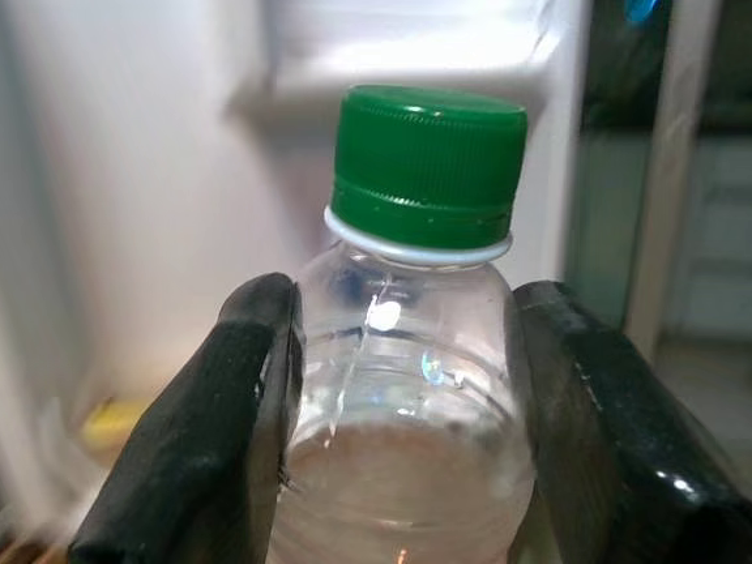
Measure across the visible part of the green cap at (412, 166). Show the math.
Actual size ≈ 2.8 cm
Opposite edges: (334, 158), (519, 178)
Apparent size = √((519 - 334)² + (178 - 158)²) = 186 px
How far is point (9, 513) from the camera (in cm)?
31.5
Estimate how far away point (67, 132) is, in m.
0.270
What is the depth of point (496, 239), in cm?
8.3
